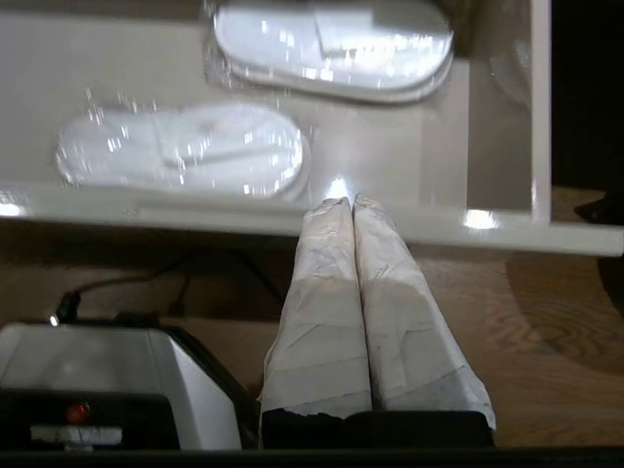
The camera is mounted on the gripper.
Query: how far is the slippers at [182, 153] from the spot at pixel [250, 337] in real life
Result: 19.7 inches.
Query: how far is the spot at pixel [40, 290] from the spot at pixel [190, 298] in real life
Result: 12.4 inches.
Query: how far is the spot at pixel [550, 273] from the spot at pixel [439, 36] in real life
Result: 24.4 inches.
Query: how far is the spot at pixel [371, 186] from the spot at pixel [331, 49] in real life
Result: 6.0 inches.
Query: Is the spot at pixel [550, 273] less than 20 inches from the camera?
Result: No.
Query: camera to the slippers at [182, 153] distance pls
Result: 17.3 inches.
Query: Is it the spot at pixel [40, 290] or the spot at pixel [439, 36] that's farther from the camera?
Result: The spot at pixel [40, 290].
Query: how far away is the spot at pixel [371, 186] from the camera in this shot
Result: 18.4 inches.
